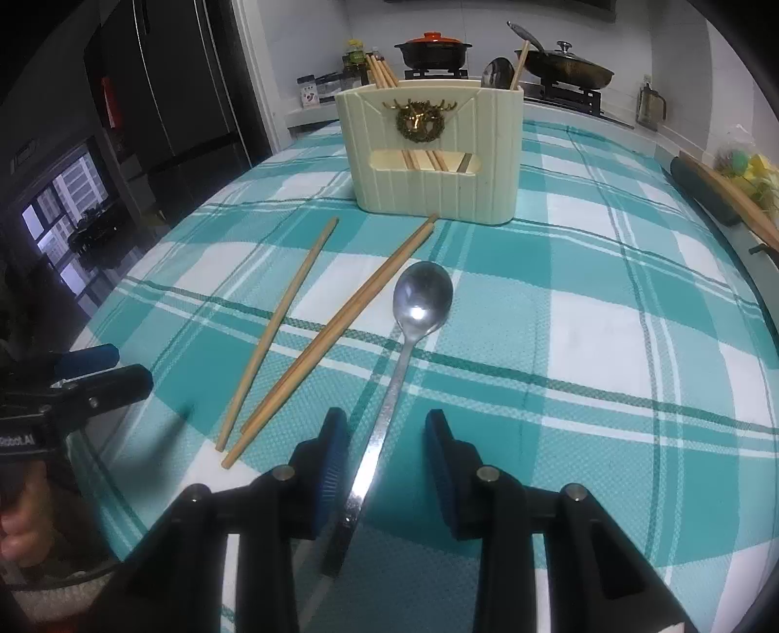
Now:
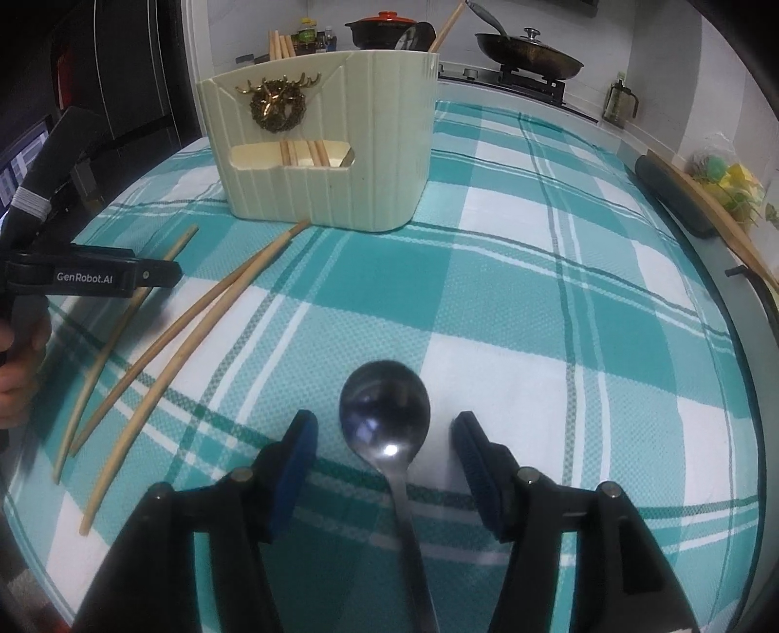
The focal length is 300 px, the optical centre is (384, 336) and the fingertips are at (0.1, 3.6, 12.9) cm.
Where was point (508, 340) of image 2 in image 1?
[599, 296]
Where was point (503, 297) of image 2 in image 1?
[591, 269]
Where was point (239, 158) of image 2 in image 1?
[377, 161]
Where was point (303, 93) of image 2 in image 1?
[442, 114]
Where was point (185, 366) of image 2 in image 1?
[365, 311]
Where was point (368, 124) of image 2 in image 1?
[492, 143]
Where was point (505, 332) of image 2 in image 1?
[596, 291]
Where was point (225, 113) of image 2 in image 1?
[369, 123]
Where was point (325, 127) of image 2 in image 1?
[459, 142]
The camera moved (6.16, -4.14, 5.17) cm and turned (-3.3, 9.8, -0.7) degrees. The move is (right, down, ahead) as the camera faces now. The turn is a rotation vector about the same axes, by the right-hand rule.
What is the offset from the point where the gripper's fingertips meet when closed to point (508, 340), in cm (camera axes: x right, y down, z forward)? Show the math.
Same point in image 1: (599, 296)
Lens distortion: too large to triangulate
Depth ≈ 14.9 cm
Right of the camera ≈ 6.5 cm
Down from the camera ≈ 0.2 cm
Offset = (right, down, depth) - fingertips = (6.5, 0.2, 14.9) - (0.1, 3.6, 12.9) = (6.4, -3.4, 2.0) cm
Between the fingers? no
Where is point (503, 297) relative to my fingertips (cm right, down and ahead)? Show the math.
Same point in image 1: (591, 269)
Lens distortion: too large to triangulate
Depth ≈ 16.7 cm
Right of the camera ≈ 7.1 cm
Down from the camera ≈ -2.3 cm
Offset = (right, down, depth) - fingertips = (7.1, -2.3, 16.7) - (0.1, 3.6, 12.9) = (7.0, -5.9, 3.8) cm
Between the fingers? no
